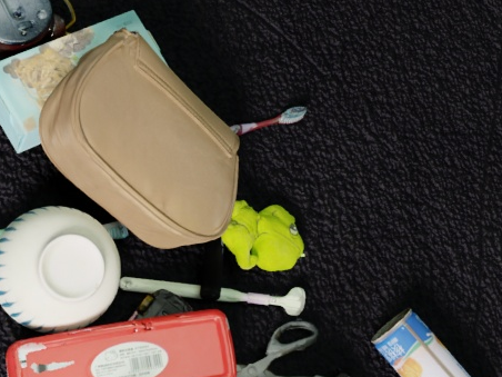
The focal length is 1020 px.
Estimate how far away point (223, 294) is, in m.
0.99
